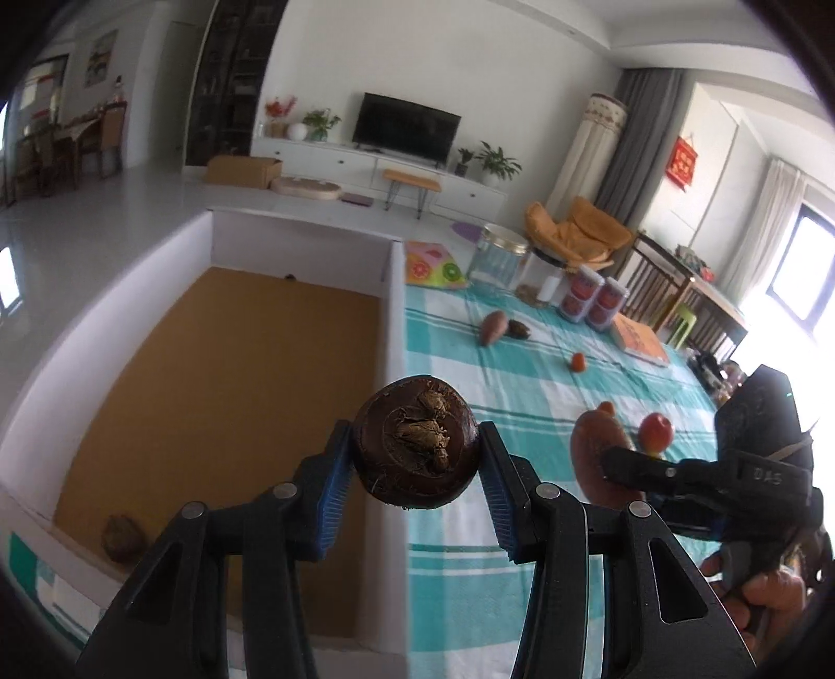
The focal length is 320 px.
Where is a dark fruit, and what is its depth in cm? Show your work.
Pixel: (416, 432)
Edge pixels: (355, 444), (478, 440)
Size in pixels = √((478 − 355)² + (444 − 440)²) = 123 px
Physical size ≈ 4.1 cm
Depth = focal length × physical size ÷ size in pixels = 320 × 4.1 ÷ 123 = 10.7 cm
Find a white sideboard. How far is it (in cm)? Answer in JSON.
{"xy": [462, 199], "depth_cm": 261.0}
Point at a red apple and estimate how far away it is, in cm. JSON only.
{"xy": [656, 430], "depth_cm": 38.2}
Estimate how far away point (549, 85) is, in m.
2.022
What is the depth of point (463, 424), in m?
0.105
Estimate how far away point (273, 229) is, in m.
0.413
